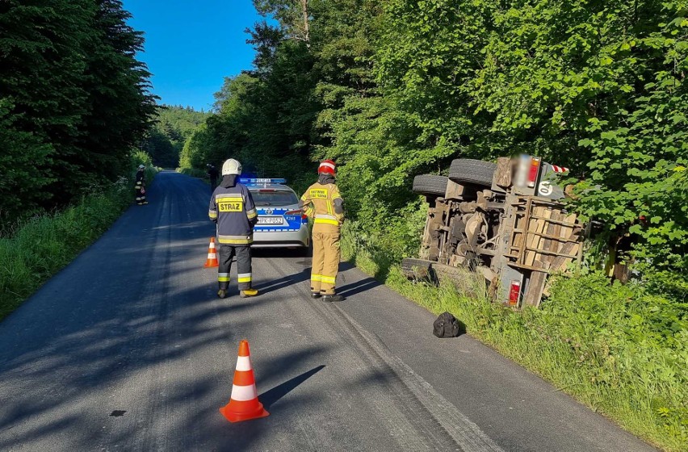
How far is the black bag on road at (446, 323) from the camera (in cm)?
577.7
